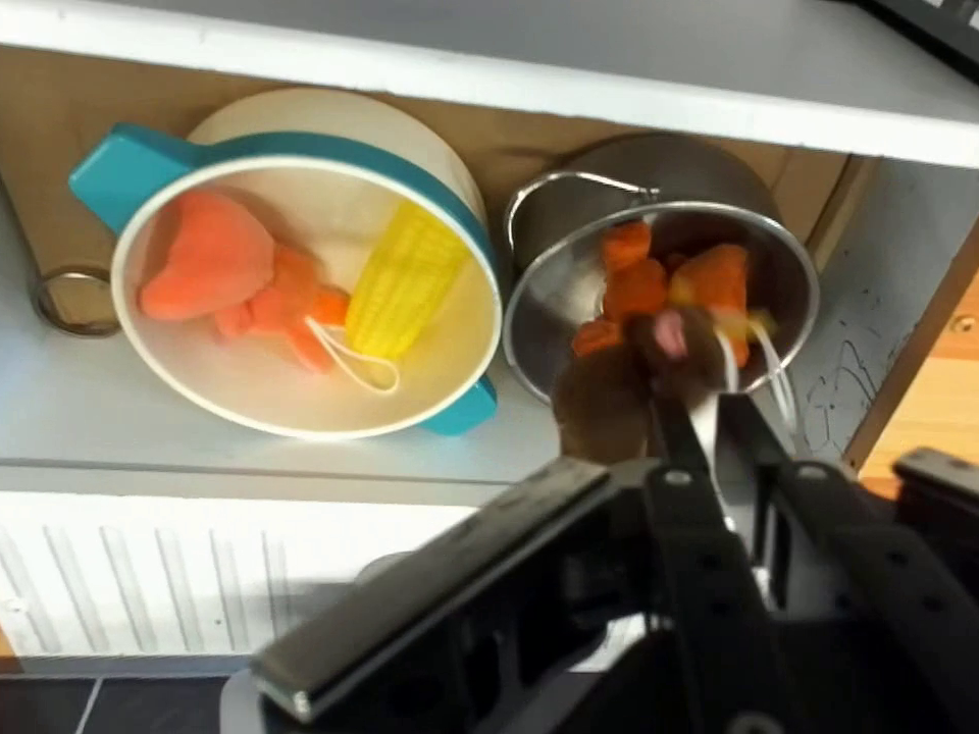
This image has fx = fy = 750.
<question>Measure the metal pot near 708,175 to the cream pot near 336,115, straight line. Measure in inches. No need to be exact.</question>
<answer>5 inches.</answer>
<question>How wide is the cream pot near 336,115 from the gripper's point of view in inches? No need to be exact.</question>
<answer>5 inches.</answer>
